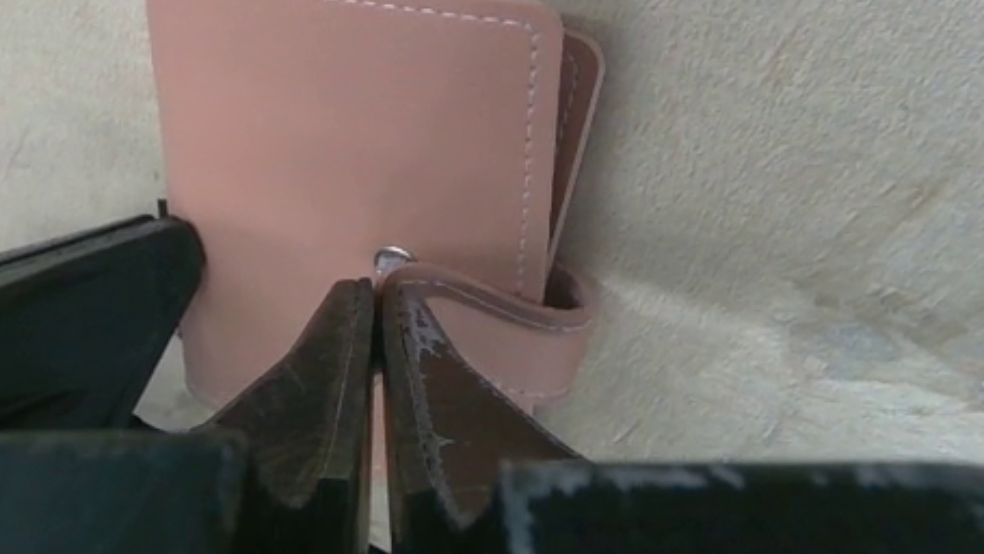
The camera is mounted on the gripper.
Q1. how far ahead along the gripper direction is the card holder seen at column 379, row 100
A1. 2.3 centimetres.

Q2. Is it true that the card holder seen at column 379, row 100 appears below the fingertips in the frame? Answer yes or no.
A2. No.

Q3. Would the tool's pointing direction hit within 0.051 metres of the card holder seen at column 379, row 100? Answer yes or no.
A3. Yes.

